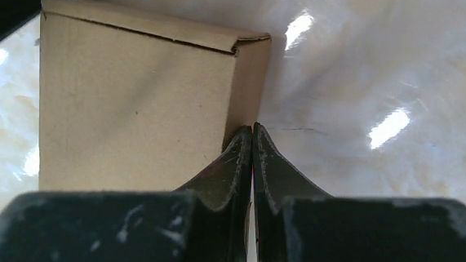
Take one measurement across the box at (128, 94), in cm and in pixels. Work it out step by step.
True size ≈ 10.6 cm
Opposite edges: (40, 94), (261, 96)
Apparent size = √((261 − 40)² + (96 − 94)²) = 221 px
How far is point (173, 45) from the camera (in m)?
0.12
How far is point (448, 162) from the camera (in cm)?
15.6
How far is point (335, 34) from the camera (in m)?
0.16
